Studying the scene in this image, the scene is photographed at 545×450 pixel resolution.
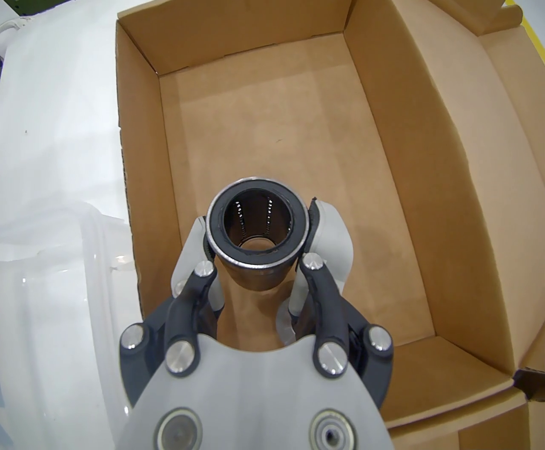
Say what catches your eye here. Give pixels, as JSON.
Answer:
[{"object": "dark metal cylindrical bearing", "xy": [257, 232]}]

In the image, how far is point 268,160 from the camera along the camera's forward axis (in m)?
0.19

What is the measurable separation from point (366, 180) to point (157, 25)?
0.23 m

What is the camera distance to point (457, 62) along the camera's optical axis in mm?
146

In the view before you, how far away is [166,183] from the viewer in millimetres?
182

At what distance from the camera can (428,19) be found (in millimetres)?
147

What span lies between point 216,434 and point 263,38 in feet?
0.89

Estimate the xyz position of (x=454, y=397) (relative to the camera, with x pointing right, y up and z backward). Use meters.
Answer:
(0.107, -0.105, -0.100)

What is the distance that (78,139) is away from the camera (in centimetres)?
21.2

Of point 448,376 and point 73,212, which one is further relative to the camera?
point 73,212

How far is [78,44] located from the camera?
0.754ft

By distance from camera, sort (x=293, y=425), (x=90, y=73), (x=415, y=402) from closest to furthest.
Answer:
(x=293, y=425)
(x=415, y=402)
(x=90, y=73)

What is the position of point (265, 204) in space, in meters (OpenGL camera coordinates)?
(-0.001, 0.006, -0.122)

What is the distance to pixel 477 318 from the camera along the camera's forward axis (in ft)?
0.40

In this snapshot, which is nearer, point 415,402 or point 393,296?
point 415,402

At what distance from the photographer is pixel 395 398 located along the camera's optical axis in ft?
0.37

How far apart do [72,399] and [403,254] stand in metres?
0.34

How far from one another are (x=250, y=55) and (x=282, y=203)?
7.39 inches
